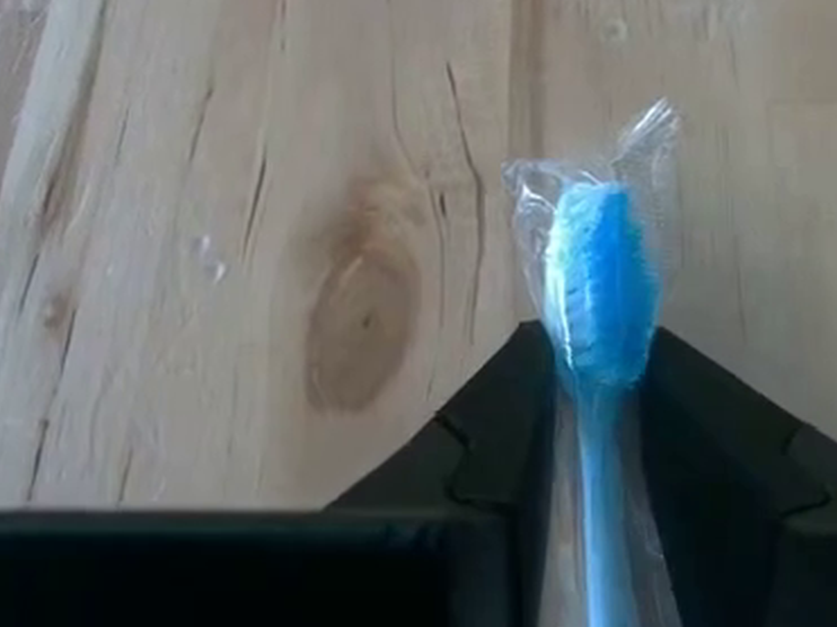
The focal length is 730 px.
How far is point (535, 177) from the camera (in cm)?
12.2
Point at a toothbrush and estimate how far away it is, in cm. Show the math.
Pixel: (601, 283)
Edge pixels: (585, 594), (606, 184)
Apparent span = √((606 - 585)² + (594 - 184)²) = 411 px
True span ≈ 5.8 cm
Depth = focal length × true span / apparent span = 730 × 5.8 / 411 = 10.3 cm
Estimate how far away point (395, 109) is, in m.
0.127
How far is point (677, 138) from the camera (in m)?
0.123
